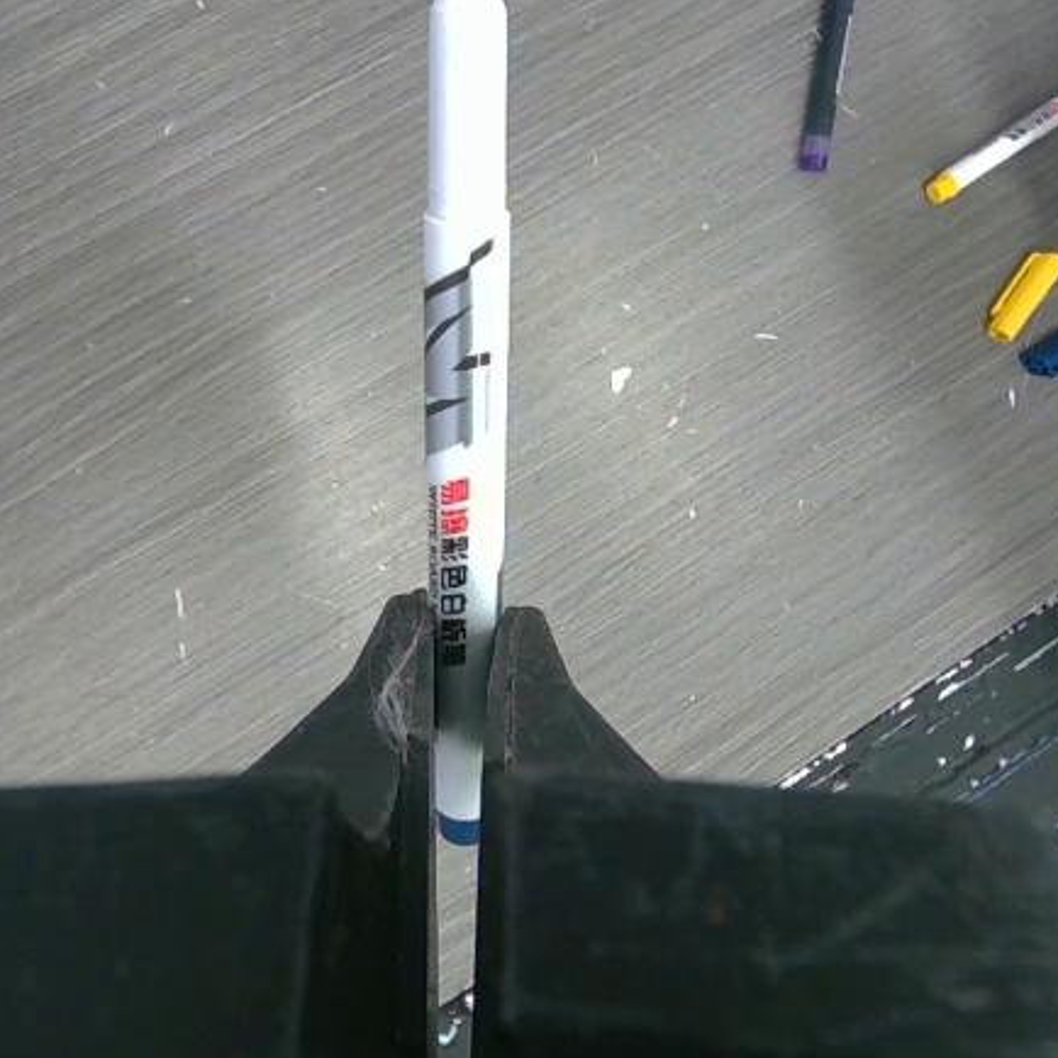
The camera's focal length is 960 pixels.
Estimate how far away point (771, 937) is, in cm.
3.4
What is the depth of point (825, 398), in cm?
39.2
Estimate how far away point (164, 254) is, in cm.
32.4
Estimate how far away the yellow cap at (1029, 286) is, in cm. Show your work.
True span ≈ 4.2 cm
Edges: (993, 335), (1054, 253)
Span in pixels = √((1054 - 993)² + (335 - 253)²) = 102 px
Depth = focal length · true span / span in pixels = 960 · 4.2 / 102 = 39.5 cm
